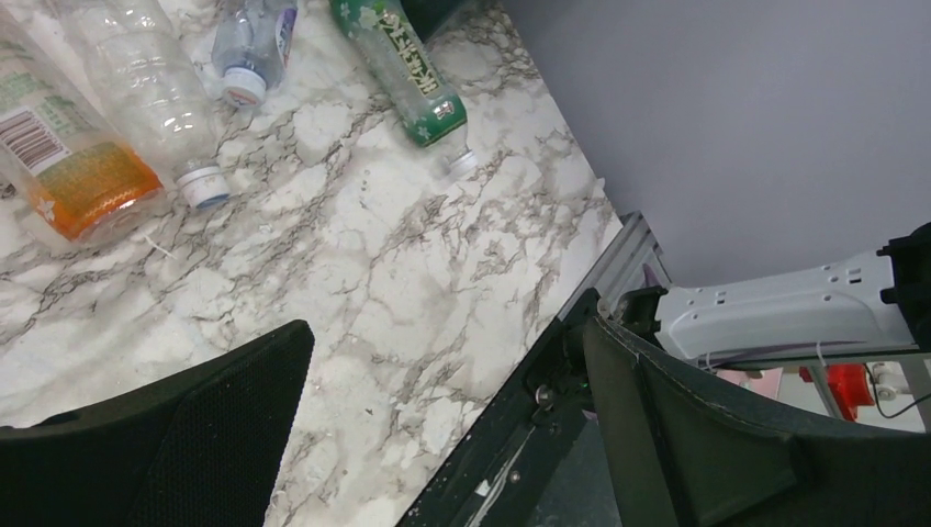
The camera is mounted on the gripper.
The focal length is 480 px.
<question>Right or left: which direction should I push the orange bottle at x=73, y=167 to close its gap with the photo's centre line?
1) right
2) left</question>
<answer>1</answer>
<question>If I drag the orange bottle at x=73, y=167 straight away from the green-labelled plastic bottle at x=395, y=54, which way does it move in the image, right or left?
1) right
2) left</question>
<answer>2</answer>
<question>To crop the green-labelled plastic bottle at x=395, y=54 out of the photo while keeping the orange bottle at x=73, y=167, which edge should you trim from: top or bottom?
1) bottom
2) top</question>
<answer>2</answer>
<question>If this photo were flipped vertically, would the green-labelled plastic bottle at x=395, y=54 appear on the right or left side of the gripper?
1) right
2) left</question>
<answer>2</answer>
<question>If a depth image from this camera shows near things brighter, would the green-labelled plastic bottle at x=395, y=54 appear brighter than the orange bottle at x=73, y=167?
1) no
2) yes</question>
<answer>1</answer>
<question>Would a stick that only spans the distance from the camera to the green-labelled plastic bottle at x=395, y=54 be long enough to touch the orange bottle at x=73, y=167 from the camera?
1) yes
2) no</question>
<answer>1</answer>
